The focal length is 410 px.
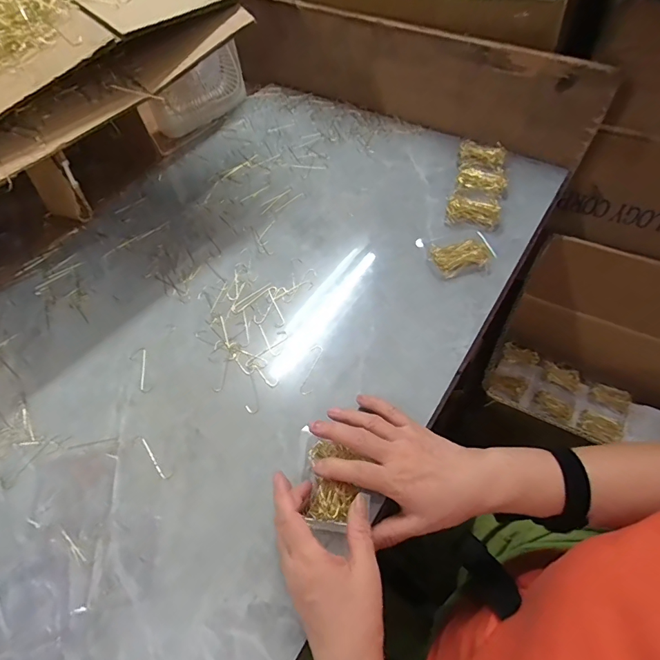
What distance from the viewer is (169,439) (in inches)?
16.91

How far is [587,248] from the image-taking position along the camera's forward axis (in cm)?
65.2

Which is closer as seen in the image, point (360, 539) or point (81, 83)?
point (360, 539)

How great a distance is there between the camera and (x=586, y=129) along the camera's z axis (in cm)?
60.8

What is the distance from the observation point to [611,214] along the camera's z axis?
73.3 cm

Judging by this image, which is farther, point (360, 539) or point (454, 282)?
point (454, 282)

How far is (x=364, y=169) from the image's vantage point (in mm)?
677

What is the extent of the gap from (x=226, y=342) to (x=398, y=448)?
0.801 feet

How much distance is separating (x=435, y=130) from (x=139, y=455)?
73.0 cm

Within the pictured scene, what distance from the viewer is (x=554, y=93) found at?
58.0 centimetres

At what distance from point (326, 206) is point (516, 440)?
430 millimetres

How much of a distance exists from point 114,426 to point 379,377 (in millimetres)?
297

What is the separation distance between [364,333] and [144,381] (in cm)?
26.4

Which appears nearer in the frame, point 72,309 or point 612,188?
point 72,309

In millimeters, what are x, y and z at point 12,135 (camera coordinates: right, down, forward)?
(-331, -203, 424)

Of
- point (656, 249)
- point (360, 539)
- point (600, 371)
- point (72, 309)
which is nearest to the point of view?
point (360, 539)

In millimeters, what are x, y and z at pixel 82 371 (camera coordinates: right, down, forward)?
(-298, 50, 489)

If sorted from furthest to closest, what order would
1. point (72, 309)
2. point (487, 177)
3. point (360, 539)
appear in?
point (487, 177), point (72, 309), point (360, 539)

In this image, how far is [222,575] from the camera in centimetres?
36.0

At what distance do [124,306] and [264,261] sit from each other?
0.640 ft

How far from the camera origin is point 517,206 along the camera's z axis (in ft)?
2.01

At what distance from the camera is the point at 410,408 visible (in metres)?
0.45

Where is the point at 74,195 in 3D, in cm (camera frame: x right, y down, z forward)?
(-38.7, -20.3, 61.4)
